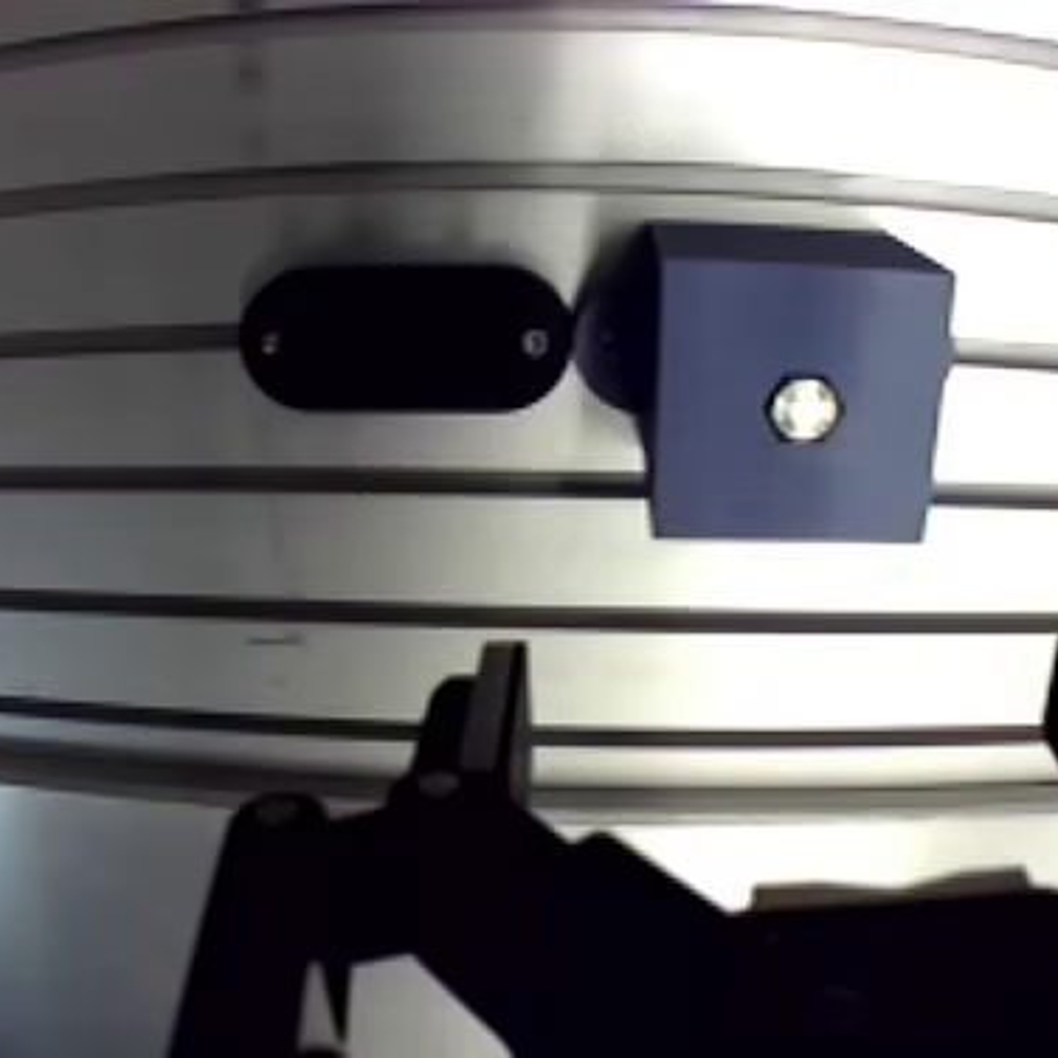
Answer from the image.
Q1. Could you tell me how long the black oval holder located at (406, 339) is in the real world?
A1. At full length, the black oval holder located at (406, 339) measures close to 10.4 centimetres.

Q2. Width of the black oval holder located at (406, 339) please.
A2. Edge to edge, the black oval holder located at (406, 339) spans 4.6 centimetres.

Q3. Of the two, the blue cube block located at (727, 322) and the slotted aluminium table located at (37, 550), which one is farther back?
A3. Measured from the camera, the farther of the blue cube block located at (727, 322) and the slotted aluminium table located at (37, 550) is the slotted aluminium table.

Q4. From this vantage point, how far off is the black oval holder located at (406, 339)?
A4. From the viewpoint of this photo, the black oval holder located at (406, 339) is 31.7 centimetres away.

